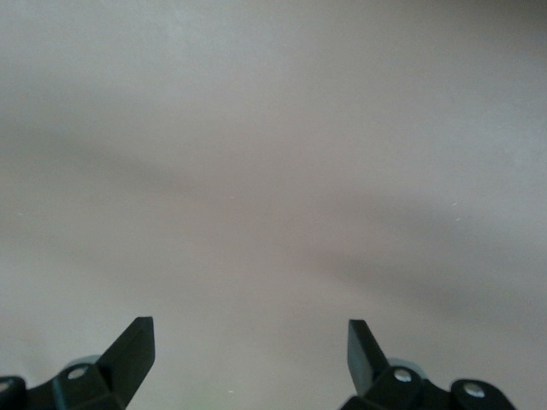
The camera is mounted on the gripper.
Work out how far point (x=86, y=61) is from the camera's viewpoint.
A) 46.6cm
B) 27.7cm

A)

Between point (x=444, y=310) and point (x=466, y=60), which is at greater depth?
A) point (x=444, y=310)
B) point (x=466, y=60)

A)

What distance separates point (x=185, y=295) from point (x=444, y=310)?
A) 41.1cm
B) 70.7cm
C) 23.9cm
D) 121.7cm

A)

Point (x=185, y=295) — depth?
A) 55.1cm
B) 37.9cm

A)

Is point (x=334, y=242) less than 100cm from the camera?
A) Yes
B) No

A)

